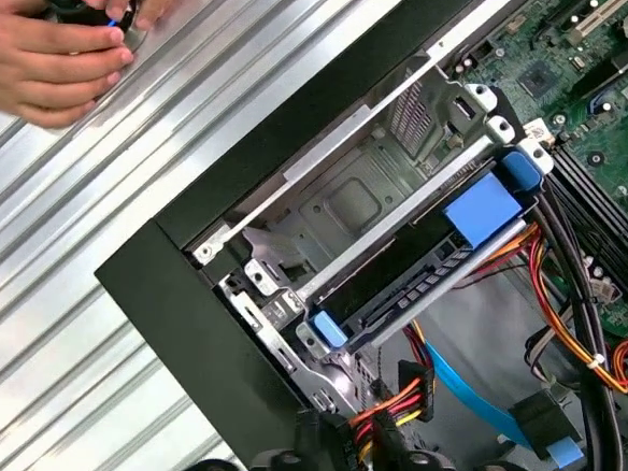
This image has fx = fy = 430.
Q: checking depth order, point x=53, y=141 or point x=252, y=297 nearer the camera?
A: Point x=252, y=297 sits closer.
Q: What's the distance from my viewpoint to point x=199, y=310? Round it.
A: I'd say 0.17 meters.
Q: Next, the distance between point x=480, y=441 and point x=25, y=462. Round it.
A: 0.38 meters
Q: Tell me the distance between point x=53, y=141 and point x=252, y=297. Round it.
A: Roughly 0.29 meters in a straight line.
